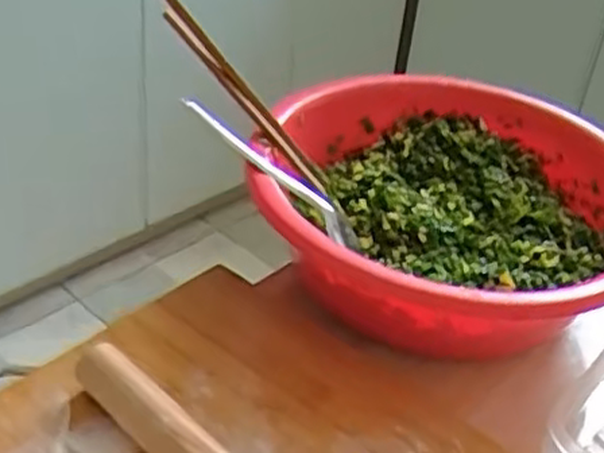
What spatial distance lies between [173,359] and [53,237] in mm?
953

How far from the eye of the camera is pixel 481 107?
2.063ft

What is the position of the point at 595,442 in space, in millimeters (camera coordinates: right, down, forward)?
(168, 124, 453)

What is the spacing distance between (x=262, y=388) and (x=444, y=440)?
0.336 feet

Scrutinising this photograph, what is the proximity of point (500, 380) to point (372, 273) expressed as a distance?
115mm

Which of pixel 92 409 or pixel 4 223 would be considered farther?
pixel 4 223

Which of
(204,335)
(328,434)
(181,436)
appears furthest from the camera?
(204,335)

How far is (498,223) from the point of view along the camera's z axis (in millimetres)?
554

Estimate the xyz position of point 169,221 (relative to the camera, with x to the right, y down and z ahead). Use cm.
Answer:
(-25.2, -0.9, 152.8)

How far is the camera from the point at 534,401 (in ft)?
1.516

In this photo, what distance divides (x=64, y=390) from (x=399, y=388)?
18.4cm

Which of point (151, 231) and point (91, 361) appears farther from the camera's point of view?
point (151, 231)

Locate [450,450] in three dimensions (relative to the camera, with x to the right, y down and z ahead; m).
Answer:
(0.079, 0.119, 0.421)

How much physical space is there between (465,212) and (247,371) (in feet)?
0.685

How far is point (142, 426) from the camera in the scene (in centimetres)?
39.7

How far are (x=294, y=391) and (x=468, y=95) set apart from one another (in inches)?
12.14

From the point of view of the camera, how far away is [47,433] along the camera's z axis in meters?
0.408

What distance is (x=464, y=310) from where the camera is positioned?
42.4 centimetres

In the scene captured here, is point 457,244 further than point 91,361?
Yes

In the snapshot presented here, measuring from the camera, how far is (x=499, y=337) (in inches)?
18.06

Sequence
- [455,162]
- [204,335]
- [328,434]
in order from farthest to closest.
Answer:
[455,162]
[204,335]
[328,434]

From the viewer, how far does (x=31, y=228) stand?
1.319 metres

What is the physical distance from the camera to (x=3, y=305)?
1298 mm
